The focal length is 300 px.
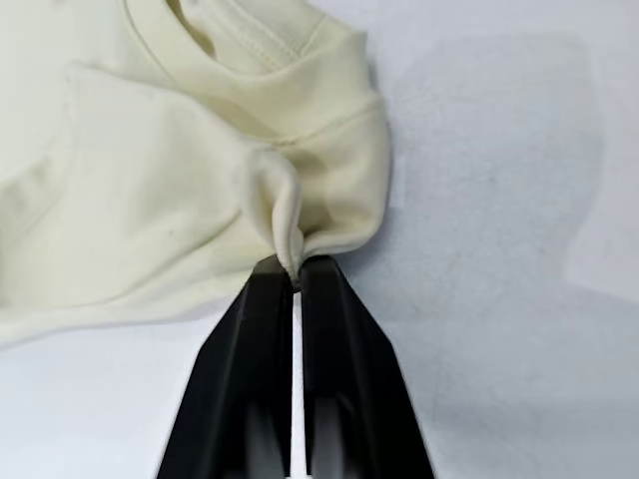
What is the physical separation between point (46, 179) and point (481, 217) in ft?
0.612

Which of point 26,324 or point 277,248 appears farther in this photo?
point 26,324

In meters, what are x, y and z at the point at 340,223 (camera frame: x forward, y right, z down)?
(0.086, 0.006, -0.008)

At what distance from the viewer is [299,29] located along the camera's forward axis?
94 mm

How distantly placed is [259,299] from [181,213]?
0.196 ft

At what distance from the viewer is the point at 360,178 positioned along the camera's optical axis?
83 millimetres

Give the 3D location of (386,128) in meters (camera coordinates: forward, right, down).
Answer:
(0.091, 0.020, -0.038)

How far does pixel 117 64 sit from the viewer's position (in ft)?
0.418

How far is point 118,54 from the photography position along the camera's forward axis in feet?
0.417

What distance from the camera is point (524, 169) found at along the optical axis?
81 millimetres

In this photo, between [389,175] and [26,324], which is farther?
[26,324]

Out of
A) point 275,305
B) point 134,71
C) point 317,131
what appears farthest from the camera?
point 134,71

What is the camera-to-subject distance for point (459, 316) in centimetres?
8.4

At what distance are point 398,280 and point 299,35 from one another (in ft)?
0.268

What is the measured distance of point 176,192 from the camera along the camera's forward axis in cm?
10.9

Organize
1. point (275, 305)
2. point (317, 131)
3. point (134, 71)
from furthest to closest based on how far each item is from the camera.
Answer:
point (134, 71), point (317, 131), point (275, 305)

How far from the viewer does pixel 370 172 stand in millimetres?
83

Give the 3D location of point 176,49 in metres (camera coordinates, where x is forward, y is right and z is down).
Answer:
(0.111, -0.053, -0.075)

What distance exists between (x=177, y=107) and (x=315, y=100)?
5.1cm

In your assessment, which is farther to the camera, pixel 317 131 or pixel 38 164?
pixel 38 164

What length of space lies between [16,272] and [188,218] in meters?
0.105

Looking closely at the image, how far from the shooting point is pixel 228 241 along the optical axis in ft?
0.329
